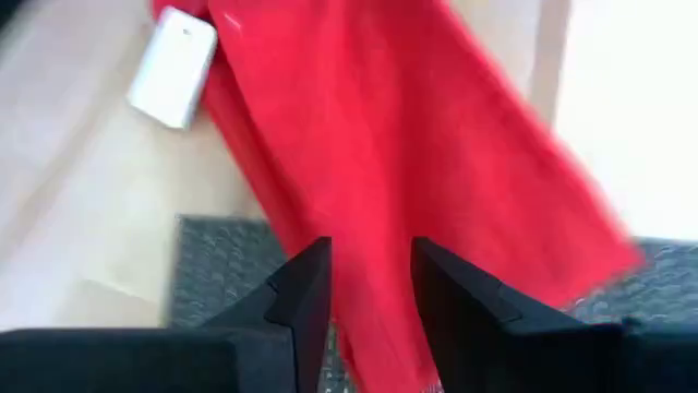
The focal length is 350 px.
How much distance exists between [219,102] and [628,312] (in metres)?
0.224

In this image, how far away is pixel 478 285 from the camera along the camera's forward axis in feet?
0.239

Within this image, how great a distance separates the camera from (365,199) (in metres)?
0.165

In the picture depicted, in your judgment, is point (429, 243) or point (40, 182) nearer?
point (429, 243)

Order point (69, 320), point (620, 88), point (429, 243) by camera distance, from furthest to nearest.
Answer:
1. point (620, 88)
2. point (69, 320)
3. point (429, 243)

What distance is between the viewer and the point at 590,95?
0.670 feet

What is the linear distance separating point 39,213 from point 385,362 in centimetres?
18.6

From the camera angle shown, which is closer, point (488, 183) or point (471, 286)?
point (471, 286)

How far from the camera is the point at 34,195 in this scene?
0.183m

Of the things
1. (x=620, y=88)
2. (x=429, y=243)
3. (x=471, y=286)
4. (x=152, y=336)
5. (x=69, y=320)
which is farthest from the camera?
(x=620, y=88)

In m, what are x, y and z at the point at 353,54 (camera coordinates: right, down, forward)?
(0.002, -0.077, 0.190)

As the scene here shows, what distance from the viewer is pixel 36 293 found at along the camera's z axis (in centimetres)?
16.4

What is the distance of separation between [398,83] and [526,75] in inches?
3.35

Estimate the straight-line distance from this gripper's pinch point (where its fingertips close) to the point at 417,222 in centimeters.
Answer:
6.0

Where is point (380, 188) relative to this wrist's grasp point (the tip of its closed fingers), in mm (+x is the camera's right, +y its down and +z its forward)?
(4, -23, 60)

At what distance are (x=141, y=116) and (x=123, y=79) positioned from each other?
1.20 inches

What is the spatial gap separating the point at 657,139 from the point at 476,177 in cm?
11.5

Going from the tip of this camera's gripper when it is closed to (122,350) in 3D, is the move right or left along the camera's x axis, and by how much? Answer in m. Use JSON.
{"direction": "left", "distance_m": 0.032}

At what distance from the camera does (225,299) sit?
0.532 ft

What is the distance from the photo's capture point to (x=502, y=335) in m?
0.056

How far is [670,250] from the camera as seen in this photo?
170 millimetres

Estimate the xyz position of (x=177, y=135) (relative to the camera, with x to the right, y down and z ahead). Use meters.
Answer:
(-0.095, -0.034, 0.195)

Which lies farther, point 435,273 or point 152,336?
point 435,273

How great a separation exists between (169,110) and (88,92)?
2.61 inches

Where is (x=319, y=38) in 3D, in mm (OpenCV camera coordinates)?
(-16, -84, 186)

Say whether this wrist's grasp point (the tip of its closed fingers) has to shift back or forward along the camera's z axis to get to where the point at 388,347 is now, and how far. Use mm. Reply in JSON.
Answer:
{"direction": "forward", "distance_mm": 34}

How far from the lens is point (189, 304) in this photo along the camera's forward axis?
162mm
